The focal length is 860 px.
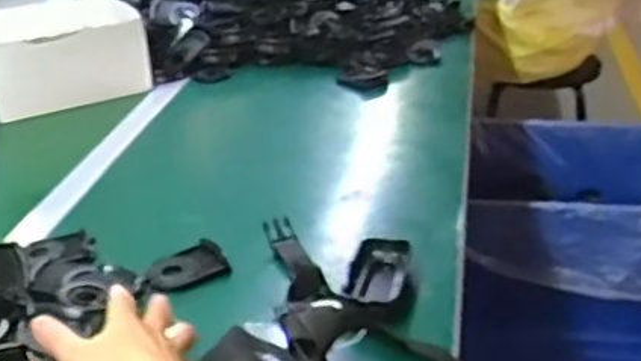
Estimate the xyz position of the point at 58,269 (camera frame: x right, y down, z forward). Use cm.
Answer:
(-25.6, 8.7, 82.1)

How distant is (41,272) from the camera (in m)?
0.815

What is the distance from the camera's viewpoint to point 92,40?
1230mm

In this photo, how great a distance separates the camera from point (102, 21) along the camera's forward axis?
124.3 centimetres

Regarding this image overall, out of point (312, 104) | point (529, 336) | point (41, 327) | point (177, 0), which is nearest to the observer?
point (41, 327)

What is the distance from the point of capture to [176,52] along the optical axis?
4.524 feet

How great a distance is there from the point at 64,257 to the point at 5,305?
0.417 feet

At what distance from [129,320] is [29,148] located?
75.6 centimetres

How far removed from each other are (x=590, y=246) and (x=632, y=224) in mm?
79

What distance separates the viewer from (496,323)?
1724 millimetres

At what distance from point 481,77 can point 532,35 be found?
0.237m

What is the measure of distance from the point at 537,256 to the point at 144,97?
757 millimetres

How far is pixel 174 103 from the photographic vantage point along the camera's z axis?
4.325 feet

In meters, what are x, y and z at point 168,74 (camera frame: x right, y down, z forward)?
(-0.243, -0.169, 1.363)

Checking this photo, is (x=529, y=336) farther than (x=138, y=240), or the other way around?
(x=529, y=336)

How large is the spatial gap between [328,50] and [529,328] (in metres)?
0.698

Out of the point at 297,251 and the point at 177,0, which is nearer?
the point at 297,251

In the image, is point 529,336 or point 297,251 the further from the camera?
point 529,336

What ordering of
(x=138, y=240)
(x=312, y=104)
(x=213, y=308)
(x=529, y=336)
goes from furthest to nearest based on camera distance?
(x=529, y=336) > (x=312, y=104) > (x=138, y=240) > (x=213, y=308)

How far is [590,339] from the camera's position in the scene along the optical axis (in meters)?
1.630

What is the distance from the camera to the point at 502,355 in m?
1.771

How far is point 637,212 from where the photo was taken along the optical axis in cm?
152.2

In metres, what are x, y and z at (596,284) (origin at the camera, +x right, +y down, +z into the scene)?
(0.474, 0.180, 1.507)
